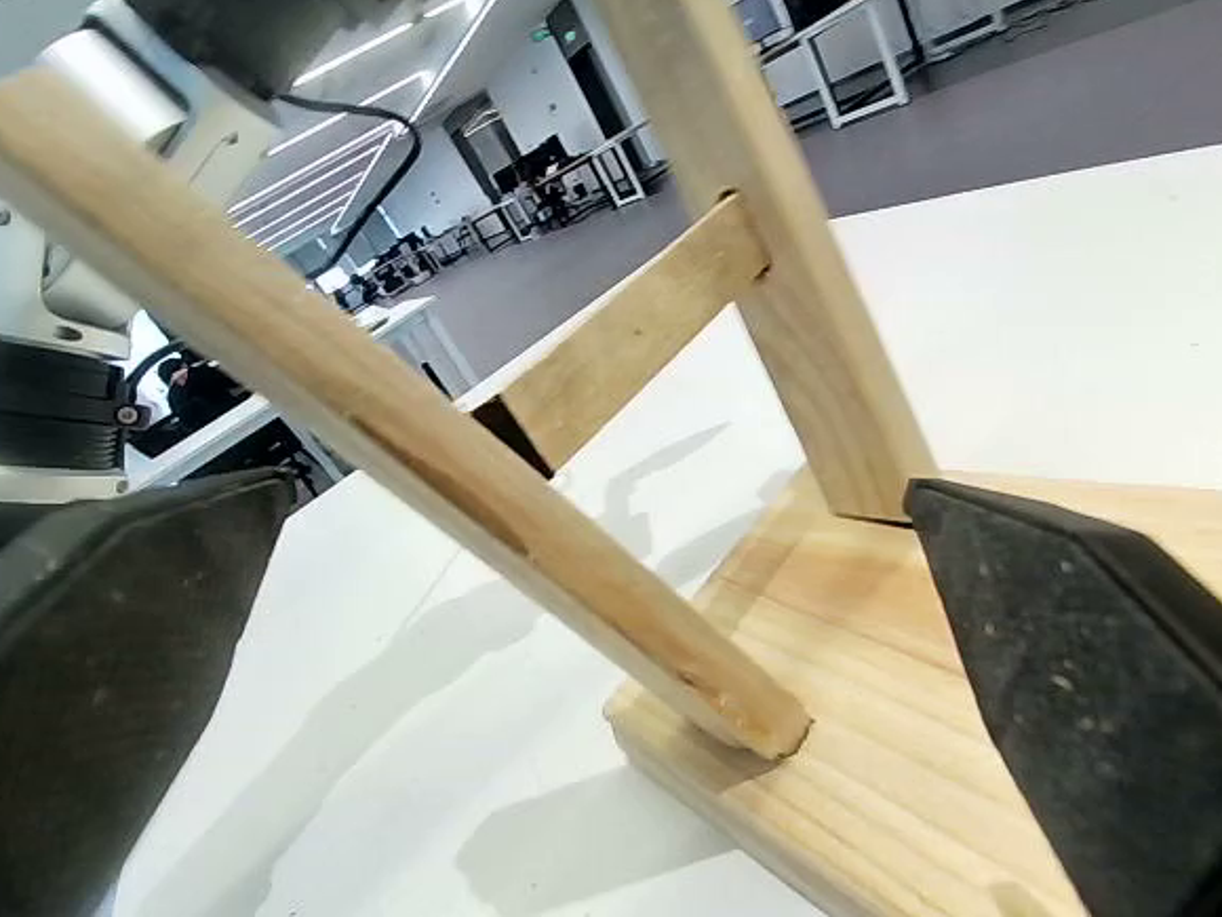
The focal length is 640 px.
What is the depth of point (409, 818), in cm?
24.3
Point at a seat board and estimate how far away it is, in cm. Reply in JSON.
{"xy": [925, 751], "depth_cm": 14.9}
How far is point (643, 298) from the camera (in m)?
0.167
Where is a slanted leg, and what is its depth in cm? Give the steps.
Pixel: (359, 435)
Edges: (347, 460), (418, 374)
Size in the image = √((418 − 347)² + (460 − 374)²) = 112 px
Real size ≈ 2.1 cm
Depth = focal length × real size ÷ size in the image = 640 × 2.1 ÷ 112 = 12.0 cm
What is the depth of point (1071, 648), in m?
0.064
